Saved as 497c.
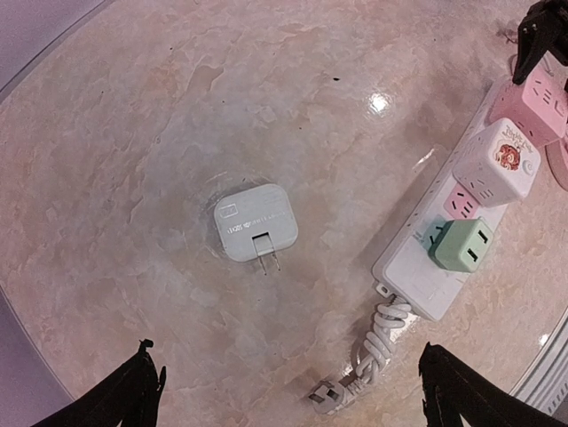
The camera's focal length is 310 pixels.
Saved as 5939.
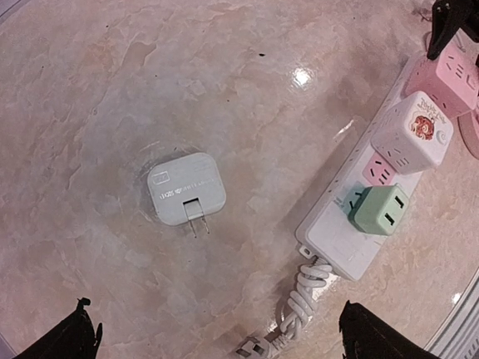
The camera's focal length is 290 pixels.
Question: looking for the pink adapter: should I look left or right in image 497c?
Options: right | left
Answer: right

